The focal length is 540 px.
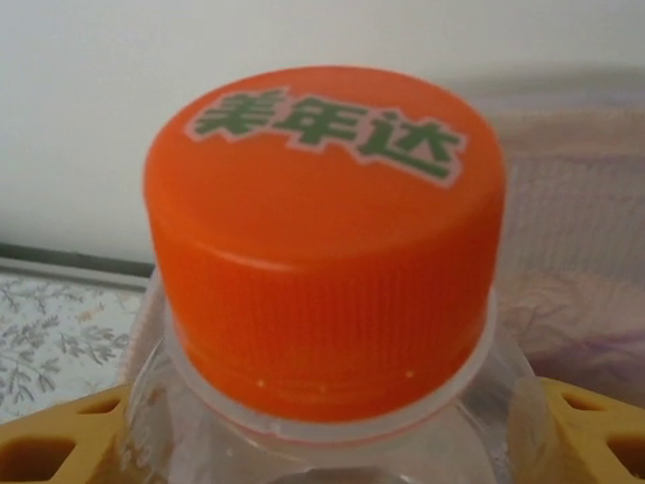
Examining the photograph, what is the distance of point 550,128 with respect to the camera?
0.716ft

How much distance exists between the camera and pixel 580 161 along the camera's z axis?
22.7 cm

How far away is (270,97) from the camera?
73 mm

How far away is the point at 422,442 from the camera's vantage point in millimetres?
66

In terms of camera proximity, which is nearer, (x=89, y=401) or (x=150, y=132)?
(x=89, y=401)

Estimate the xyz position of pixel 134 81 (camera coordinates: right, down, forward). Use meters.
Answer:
(-0.132, -0.113, 0.374)

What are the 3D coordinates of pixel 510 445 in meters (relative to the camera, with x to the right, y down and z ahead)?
(0.024, 0.026, 0.070)

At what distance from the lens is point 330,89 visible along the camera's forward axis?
0.074m

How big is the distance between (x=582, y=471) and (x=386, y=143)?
4.7 cm

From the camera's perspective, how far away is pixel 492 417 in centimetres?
7.0

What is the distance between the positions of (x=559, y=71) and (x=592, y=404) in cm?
25.5

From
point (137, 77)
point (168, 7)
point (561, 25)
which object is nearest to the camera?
point (561, 25)

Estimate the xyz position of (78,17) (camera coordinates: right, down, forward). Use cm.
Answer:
(-15.6, -14.4, 33.8)

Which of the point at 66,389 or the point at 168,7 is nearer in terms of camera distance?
the point at 168,7

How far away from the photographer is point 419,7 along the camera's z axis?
27.7 cm

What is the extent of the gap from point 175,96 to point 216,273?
1.154 feet

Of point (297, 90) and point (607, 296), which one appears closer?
point (297, 90)

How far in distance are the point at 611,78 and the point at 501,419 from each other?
276 mm

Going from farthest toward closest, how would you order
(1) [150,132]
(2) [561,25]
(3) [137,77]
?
(1) [150,132]
(3) [137,77]
(2) [561,25]

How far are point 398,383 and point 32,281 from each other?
622mm

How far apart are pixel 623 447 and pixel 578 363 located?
0.300 metres

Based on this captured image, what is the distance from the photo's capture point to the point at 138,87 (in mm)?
379

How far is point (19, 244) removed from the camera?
25.93 inches
